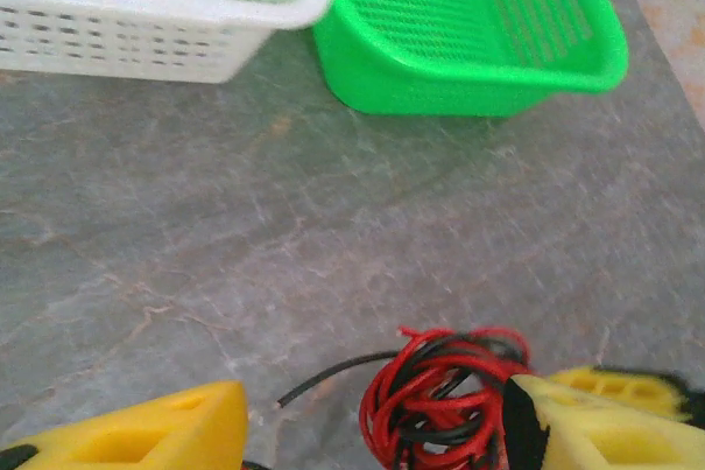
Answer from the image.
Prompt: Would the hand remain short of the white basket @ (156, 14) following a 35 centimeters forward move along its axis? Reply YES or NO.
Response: NO

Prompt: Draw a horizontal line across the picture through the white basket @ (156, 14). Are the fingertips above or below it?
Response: Below

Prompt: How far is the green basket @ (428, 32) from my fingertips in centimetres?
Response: 39.5 centimeters

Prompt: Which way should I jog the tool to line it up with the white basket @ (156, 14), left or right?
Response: Left

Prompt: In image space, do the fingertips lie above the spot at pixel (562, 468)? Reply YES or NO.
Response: YES

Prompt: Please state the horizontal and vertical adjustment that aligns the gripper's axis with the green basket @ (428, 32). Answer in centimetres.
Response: 4.9 centimeters right, then 5.4 centimeters up

